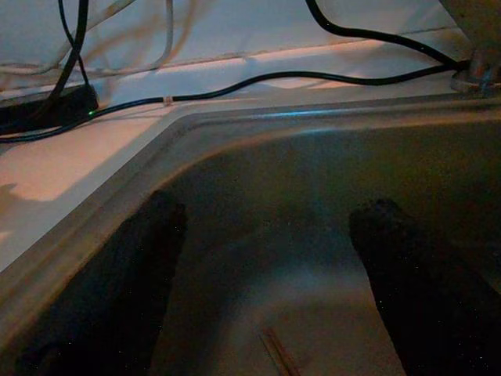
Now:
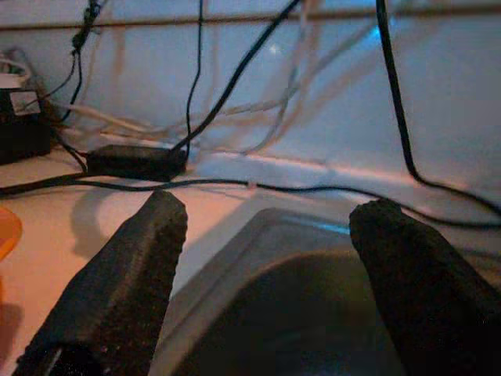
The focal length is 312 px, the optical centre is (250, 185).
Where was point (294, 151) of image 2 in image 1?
[206, 50]
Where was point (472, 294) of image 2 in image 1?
on the gripper
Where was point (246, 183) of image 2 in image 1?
[161, 100]
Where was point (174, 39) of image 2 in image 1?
out of view
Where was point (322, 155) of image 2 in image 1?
[236, 46]
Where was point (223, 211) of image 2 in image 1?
[134, 133]
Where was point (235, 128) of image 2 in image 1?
[133, 41]
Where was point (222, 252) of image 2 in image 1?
[125, 167]
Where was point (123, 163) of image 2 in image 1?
[17, 114]
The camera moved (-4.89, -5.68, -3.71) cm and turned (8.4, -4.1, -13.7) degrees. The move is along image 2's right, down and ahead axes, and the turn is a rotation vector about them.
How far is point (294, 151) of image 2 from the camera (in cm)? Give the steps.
Match in image 1: (206, 50)
Lens distortion: small
Corrected for the turn = (206, 50) rotated by (-8.4, 4.1, 13.7) degrees = (256, 98)
Parallax in y = 98 - 151 = -53 px
Pixels from centre = 98 - 185 = -87 px
Depth = (focal length · move down - pixels from centre · move ahead) / parallax = (312 · (-5.68) - (-87) · (-3.71)) / (-53) = (-1772.16 - 322.77) / (-53) = -2094.93 / (-53) = 39.5 cm
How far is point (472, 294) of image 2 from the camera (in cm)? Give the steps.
Match in image 1: it moves with the camera, so can't triangulate
Depth ≈ 6.0 cm
